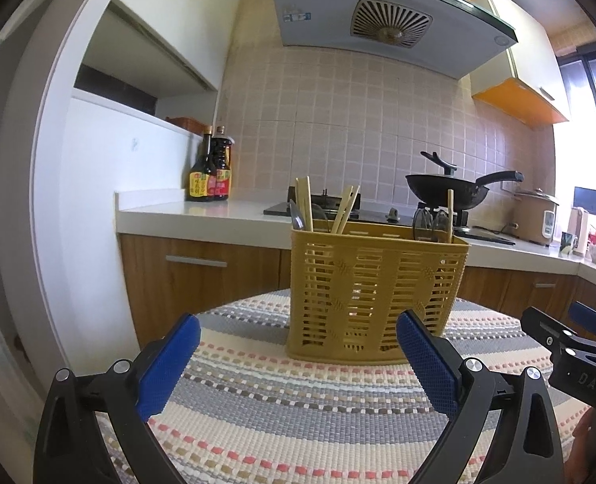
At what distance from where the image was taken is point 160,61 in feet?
1.88

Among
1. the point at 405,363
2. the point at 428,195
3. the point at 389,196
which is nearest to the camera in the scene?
the point at 405,363

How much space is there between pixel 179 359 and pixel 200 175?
2.563ft

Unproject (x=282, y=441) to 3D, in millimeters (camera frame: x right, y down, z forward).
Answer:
(-13, 159, 148)

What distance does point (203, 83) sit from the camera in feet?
2.71

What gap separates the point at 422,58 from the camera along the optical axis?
80.2 centimetres

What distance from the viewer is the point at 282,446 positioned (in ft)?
0.47

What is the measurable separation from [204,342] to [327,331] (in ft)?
0.49

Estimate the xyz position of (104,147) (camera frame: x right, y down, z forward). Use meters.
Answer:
(-0.420, -0.208, 0.381)

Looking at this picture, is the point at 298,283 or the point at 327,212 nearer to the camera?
the point at 298,283

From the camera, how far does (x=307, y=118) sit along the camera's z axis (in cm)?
96.0

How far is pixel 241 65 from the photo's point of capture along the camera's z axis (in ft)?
2.99

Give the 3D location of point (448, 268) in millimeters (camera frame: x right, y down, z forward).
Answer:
(152, 26, 214)

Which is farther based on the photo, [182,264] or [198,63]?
[198,63]

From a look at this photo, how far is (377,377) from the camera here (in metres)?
0.23

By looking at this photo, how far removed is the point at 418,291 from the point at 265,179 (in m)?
0.90

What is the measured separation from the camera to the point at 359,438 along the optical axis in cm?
15.0

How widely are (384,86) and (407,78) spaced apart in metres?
0.14

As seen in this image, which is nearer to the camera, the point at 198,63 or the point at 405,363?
the point at 405,363

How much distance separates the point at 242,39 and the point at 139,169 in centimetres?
88.2

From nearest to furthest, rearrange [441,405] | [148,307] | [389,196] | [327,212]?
[441,405], [148,307], [327,212], [389,196]

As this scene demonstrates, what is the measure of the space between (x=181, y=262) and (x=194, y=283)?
5.4 centimetres

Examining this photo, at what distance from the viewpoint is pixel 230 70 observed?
91.7 centimetres
